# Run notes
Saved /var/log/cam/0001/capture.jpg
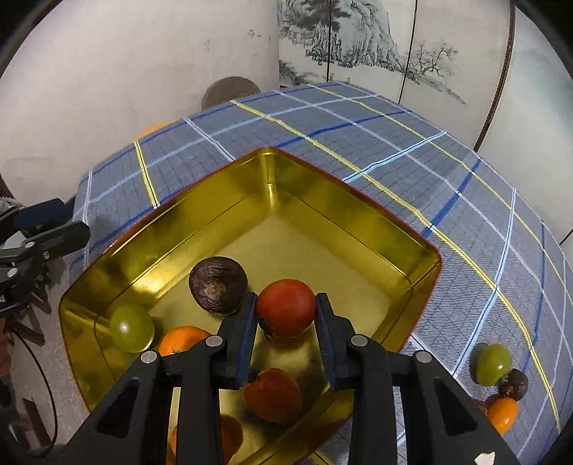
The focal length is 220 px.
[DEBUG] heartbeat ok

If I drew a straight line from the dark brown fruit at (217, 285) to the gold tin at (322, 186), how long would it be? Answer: 11.1 cm
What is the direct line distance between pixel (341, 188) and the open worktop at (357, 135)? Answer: 19.4 cm
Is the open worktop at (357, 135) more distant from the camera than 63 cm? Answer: no
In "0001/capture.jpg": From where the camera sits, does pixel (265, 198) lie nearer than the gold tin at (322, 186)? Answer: no
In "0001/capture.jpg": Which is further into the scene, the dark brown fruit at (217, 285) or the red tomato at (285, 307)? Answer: the dark brown fruit
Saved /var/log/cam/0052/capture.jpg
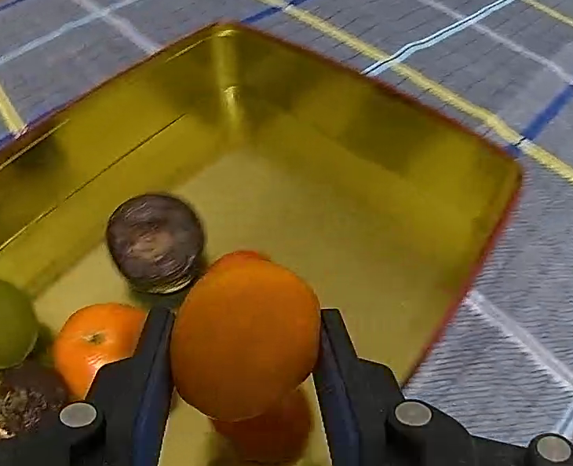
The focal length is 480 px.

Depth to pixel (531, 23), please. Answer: 35.3 cm
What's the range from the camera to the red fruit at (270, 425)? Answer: 14.1 cm
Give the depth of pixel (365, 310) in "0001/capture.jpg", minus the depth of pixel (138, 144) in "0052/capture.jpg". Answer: -9.4 cm
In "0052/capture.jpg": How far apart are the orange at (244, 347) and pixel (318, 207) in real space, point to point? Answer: 13.3 cm
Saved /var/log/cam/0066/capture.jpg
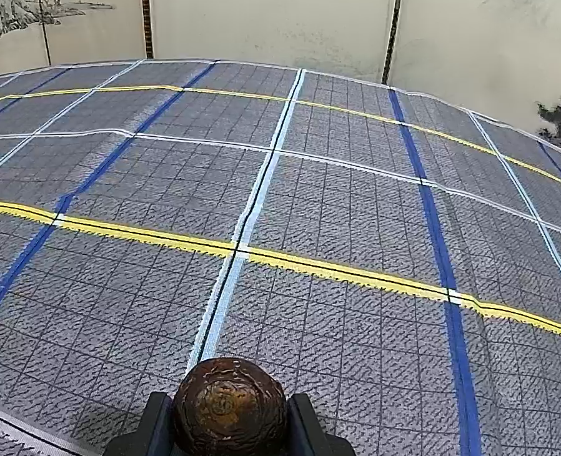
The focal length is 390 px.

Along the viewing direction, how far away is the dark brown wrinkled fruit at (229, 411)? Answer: 9.6 cm
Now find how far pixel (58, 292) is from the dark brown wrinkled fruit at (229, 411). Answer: 10.2 cm
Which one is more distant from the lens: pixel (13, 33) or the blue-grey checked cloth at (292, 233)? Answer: pixel (13, 33)
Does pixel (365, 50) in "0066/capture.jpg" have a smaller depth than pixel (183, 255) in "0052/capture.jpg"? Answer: no
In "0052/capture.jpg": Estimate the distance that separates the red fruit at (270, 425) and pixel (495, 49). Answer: 31.1 cm
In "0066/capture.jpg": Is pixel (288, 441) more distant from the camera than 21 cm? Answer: no
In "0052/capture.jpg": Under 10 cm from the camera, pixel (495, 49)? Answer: no
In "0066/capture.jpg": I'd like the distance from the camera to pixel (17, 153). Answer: 25.0 cm
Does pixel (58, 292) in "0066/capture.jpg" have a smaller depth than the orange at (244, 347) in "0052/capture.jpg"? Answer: no
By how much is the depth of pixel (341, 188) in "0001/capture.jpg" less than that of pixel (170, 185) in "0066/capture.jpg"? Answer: 5.7 cm
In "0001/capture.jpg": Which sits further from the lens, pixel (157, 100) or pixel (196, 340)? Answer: pixel (157, 100)
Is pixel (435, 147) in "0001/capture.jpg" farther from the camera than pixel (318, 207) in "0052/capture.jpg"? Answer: yes
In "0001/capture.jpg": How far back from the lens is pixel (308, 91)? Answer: 43.0 cm
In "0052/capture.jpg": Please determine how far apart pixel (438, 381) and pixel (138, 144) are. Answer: 18.6 cm
